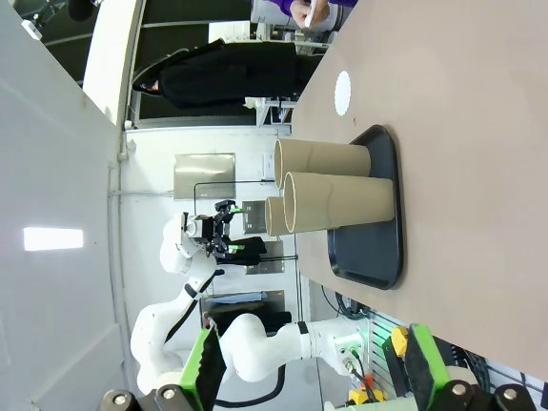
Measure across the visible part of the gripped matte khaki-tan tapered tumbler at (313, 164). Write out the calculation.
Physical size ≈ 16.8 cm
Endpoints: (274, 164), (370, 164)
Apparent size = 370 - 274 = 96 px
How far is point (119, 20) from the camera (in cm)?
342.6
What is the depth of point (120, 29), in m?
3.439
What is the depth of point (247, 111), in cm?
445.0
